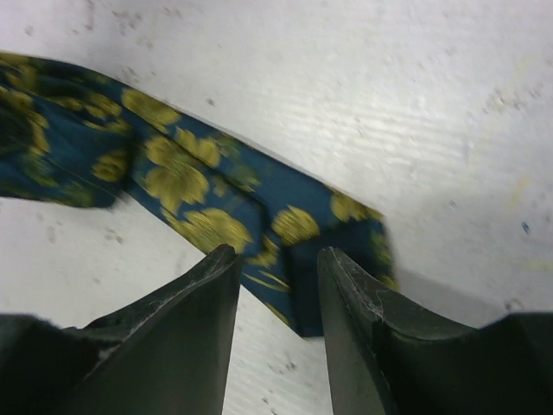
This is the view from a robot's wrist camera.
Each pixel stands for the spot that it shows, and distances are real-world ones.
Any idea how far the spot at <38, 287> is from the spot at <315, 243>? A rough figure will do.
0.22m.
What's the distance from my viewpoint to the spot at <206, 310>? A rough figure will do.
0.09m.
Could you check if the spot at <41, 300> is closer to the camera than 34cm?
Yes.
